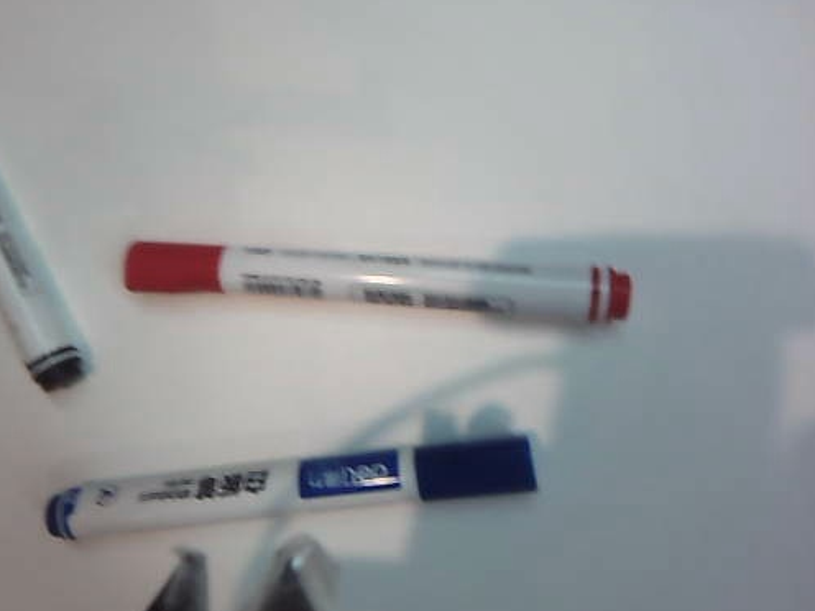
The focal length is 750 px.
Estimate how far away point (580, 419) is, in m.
0.207
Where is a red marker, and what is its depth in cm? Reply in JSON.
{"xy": [593, 293], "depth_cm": 19.8}
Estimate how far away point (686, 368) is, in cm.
20.3
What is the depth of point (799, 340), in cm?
19.7
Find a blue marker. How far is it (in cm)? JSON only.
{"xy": [470, 468], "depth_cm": 20.2}
